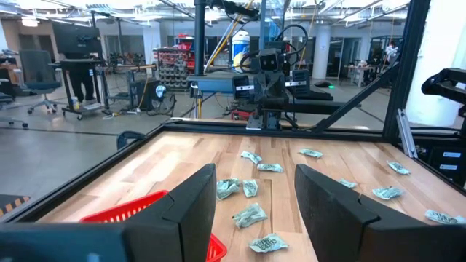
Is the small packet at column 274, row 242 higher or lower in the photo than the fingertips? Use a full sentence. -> In the photo, the small packet at column 274, row 242 appears lower than the fingertips.
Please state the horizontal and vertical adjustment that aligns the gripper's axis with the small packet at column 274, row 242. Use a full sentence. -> The alignment correction needed for the small packet at column 274, row 242 in gripper coordinates is 4.2 cm to the right and 19.4 cm down.
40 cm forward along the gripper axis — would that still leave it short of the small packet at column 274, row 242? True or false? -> False.
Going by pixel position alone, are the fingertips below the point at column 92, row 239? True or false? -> False.
